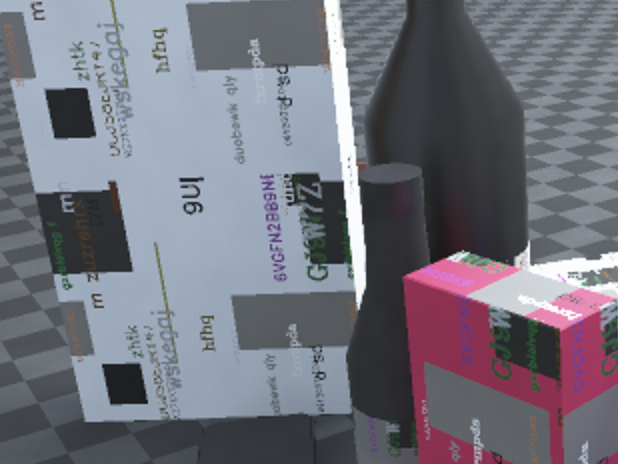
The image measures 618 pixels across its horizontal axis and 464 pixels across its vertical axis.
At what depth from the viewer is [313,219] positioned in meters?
0.773

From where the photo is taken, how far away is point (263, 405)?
2.716 ft

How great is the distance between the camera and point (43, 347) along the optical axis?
0.987 m

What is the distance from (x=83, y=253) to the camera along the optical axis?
2.651 ft

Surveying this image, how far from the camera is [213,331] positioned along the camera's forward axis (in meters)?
0.813

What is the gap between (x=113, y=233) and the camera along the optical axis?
79.9 centimetres

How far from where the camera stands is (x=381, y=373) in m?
0.566

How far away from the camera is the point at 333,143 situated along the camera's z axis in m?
0.752
